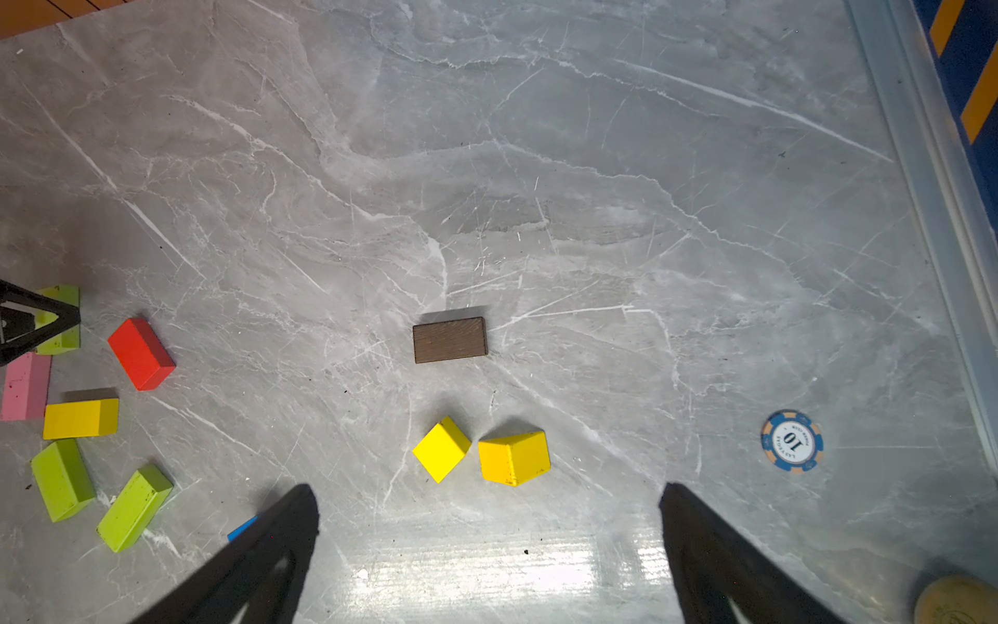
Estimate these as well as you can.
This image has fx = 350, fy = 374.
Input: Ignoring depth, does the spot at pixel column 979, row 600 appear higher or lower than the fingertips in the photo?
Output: Lower.
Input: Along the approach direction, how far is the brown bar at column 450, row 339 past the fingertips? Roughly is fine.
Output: 18 centimeters.
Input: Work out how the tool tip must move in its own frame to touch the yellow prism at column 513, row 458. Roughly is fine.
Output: Right: 2 centimeters, then down: 12 centimeters, then forward: 12 centimeters.
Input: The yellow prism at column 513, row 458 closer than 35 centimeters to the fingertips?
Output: Yes.
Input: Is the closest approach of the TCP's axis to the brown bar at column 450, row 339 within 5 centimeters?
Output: No.
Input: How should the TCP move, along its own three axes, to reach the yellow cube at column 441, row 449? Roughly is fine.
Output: Left: 3 centimeters, then down: 12 centimeters, then forward: 13 centimeters.
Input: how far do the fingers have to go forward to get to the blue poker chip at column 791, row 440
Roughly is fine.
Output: 12 centimeters.
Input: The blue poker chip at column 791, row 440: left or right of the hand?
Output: Right.
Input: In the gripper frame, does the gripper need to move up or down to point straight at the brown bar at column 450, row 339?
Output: Down.
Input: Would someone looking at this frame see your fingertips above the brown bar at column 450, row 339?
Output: No.
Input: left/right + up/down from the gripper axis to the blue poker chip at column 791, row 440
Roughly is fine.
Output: Right: 23 centimeters, then down: 11 centimeters.
